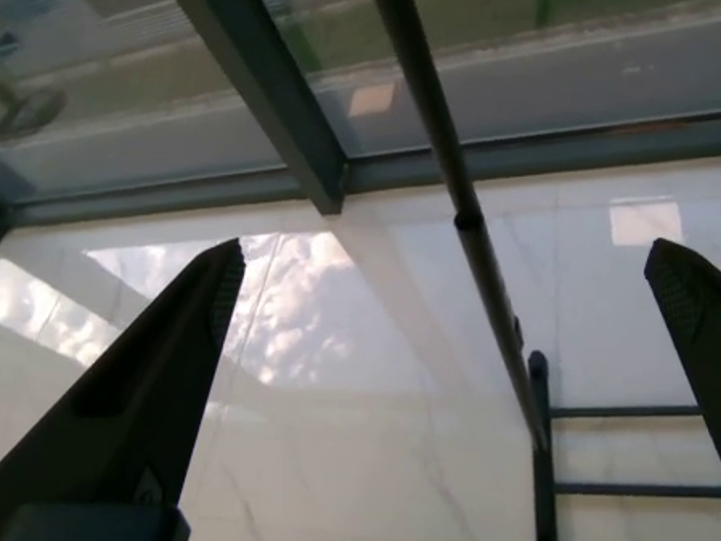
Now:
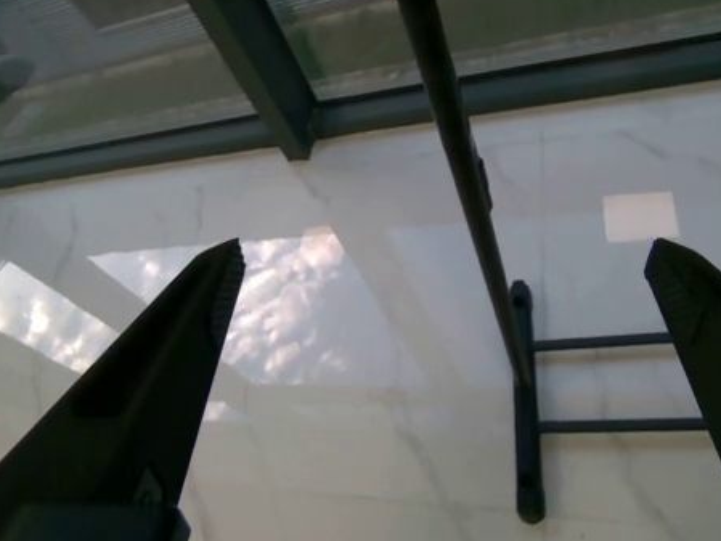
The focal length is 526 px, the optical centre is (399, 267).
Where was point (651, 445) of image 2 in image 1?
[649, 507]
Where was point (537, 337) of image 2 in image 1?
[552, 405]
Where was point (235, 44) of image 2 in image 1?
[277, 124]
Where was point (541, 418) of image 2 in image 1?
[557, 480]
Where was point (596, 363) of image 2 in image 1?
[604, 430]
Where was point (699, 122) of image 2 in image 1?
[699, 199]
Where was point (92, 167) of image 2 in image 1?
[133, 210]
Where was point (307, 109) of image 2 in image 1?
[337, 165]
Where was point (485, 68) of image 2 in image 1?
[506, 134]
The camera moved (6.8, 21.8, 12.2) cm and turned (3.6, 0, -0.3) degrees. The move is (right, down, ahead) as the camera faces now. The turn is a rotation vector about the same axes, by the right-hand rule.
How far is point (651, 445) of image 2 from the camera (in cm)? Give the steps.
Same point in image 1: (649, 507)
Lens distortion: small
Corrected for the turn = (649, 507) rotated by (-3.6, 0, 0.3) degrees = (656, 550)
Shift in y = 550 - 445 = 105 px
Pixels from centre = 550 - 267 = 283 px
Depth = (focal length × move down - pixels from centre × move ahead) / shift = (526 × 21.8 - 283 × 12.2) / 105 = (11466.8 - 3452.6) / 105 = 8014.2 / 105 = 76.3 cm
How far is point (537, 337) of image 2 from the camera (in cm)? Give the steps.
Same point in image 1: (552, 405)
Lens distortion: small
Corrected for the turn = (552, 405) rotated by (-3.6, 0, 0.3) degrees = (554, 442)
Shift in y = 442 - 337 = 105 px
Pixels from centre = 442 - 267 = 175 px
Depth = (focal length × move down - pixels from centre × move ahead) / shift = (526 × 21.8 - 175 × 12.2) / 105 = (11466.8 - 2135) / 105 = 9331.8 / 105 = 88.9 cm
